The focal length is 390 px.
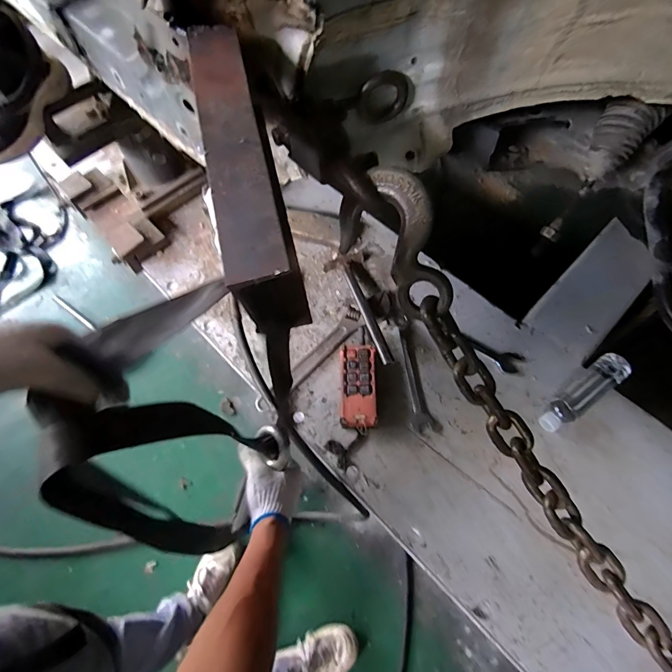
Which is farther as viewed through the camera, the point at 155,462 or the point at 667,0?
the point at 155,462

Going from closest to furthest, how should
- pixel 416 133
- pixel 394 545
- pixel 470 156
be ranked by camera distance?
1. pixel 416 133
2. pixel 394 545
3. pixel 470 156

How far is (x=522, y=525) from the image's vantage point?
0.672 meters

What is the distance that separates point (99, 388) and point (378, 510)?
52.3 cm

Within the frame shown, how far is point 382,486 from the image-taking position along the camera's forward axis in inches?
27.69

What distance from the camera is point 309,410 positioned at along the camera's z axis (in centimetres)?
78.4

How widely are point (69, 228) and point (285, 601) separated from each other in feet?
5.744

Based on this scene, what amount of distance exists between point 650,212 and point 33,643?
98.2 centimetres

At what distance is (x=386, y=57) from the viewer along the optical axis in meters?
0.479

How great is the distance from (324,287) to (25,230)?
5.457 ft

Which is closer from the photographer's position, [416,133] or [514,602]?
[416,133]

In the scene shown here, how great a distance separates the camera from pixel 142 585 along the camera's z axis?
1.099 m

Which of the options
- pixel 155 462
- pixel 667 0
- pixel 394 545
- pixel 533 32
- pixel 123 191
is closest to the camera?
pixel 667 0

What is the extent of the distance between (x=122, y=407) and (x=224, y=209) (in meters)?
0.233

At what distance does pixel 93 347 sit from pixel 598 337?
0.922 metres

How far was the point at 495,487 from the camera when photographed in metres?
0.707

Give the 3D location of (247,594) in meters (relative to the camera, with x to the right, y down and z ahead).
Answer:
(-0.093, 0.271, 0.411)

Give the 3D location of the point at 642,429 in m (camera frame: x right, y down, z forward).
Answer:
(0.574, 0.175, 0.736)

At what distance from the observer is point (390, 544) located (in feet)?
3.687

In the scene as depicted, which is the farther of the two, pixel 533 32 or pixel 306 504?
pixel 306 504

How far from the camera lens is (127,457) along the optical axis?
1.241 metres

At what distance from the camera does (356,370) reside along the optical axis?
771 mm

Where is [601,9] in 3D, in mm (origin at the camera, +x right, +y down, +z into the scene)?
(266, -326, 393)
